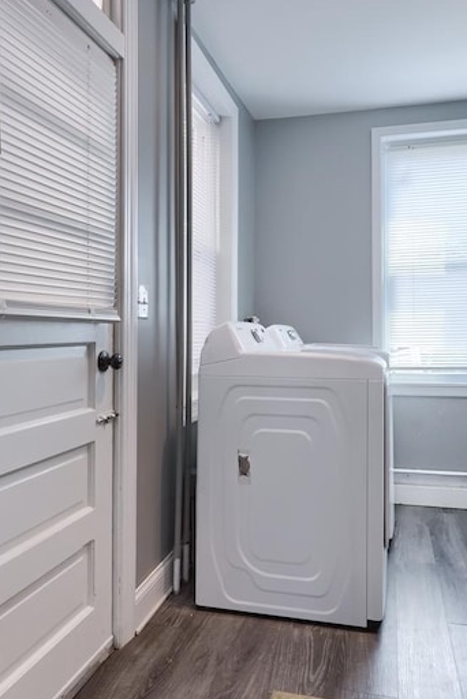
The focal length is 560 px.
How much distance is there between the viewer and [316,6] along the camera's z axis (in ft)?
7.66

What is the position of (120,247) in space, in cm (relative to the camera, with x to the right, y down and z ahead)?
(-36, -34, 186)

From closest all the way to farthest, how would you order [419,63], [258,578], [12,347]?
1. [12,347]
2. [258,578]
3. [419,63]

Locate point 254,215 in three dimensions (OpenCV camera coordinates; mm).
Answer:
(146, -888, 3638)

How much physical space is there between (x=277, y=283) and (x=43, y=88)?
234 cm

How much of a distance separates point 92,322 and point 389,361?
212 centimetres

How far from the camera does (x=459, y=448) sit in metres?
3.33

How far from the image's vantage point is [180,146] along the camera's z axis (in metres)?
2.24

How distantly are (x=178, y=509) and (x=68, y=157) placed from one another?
1.38m

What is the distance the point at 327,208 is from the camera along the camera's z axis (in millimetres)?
3538

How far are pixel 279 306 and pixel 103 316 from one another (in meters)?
2.08

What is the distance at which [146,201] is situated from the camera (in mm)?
2042

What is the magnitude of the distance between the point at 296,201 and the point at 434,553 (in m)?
2.21

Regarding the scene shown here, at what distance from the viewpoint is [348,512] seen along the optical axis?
197 centimetres

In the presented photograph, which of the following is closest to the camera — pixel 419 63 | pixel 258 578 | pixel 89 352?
pixel 89 352

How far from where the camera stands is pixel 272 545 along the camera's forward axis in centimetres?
208

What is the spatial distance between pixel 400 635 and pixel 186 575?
0.88m

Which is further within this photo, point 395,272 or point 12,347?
point 395,272

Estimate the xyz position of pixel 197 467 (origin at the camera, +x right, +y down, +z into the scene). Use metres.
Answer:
(-0.13, 0.44, 2.18)

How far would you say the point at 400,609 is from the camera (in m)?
2.12

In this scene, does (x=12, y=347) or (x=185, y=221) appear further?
(x=185, y=221)

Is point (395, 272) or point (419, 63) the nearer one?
point (419, 63)

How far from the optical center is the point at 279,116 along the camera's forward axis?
3.59 m
